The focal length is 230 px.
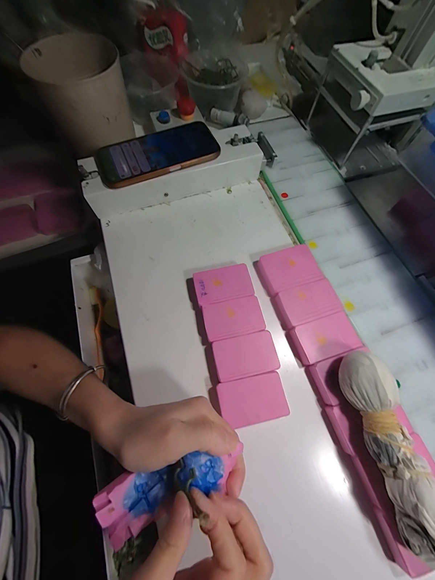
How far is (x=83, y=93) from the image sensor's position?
28.4cm

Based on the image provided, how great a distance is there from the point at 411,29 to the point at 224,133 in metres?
0.268

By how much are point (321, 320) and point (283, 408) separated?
0.108 meters

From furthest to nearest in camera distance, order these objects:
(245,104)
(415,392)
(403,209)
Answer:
(245,104) > (403,209) > (415,392)

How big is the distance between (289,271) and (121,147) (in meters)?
0.286

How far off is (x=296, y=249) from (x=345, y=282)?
0.076 m

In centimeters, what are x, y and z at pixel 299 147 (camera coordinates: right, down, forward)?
(14.3, -24.8, 40.3)

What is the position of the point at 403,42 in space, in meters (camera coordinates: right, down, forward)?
(0.254, -0.337, 0.315)

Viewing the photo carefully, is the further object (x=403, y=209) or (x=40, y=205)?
(x=40, y=205)

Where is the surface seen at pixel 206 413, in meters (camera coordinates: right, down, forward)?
(-0.009, 0.099, 0.186)

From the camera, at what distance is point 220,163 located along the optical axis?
33.4 centimetres

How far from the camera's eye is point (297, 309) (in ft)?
0.905

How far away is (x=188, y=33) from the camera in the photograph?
0.391 metres

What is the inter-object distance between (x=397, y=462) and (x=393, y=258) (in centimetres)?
24.7

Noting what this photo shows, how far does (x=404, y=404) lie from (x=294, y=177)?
0.341 meters

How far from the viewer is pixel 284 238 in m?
0.337

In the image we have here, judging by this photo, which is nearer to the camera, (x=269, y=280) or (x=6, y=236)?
(x=269, y=280)

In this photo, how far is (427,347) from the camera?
272mm

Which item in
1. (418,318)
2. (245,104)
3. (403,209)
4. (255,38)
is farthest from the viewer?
(255,38)

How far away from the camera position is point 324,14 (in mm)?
508

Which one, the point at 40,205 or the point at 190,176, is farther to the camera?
the point at 40,205

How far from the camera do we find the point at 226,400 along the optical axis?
0.236 m

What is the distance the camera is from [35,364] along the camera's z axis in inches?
9.36
